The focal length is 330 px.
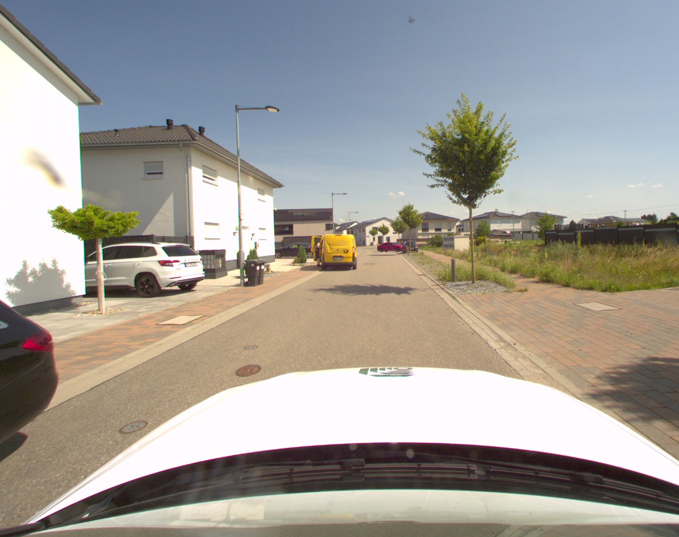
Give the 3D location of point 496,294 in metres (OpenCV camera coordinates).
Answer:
(4.28, 0.69, 8.58)

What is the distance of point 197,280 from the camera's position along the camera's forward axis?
11192 mm

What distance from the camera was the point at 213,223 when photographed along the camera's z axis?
56.3 feet

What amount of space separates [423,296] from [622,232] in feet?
104

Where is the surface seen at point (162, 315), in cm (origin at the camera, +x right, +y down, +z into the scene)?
(-378, 97, 786)

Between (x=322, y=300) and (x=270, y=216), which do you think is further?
(x=270, y=216)

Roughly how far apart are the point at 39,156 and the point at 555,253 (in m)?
17.8

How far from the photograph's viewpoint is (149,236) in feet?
42.3

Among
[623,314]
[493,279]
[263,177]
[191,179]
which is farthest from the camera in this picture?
[263,177]

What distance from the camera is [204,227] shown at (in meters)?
16.2

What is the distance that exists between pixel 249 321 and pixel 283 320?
2.17 ft

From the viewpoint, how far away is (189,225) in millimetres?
15262

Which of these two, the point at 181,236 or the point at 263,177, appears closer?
the point at 181,236

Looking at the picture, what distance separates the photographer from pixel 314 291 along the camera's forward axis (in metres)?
10.9

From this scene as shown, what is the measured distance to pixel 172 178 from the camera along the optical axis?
50.2ft

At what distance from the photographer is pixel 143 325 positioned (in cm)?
694

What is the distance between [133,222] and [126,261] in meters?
2.62

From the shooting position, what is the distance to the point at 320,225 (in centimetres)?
7213

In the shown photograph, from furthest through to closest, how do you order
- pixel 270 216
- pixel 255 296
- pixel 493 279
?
pixel 270 216
pixel 493 279
pixel 255 296

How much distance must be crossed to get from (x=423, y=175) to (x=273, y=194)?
17.4 m

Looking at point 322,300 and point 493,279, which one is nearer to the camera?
point 322,300

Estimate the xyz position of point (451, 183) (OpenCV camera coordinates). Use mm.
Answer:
(3563, -2652, 9897)

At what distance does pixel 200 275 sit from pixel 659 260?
15458 millimetres
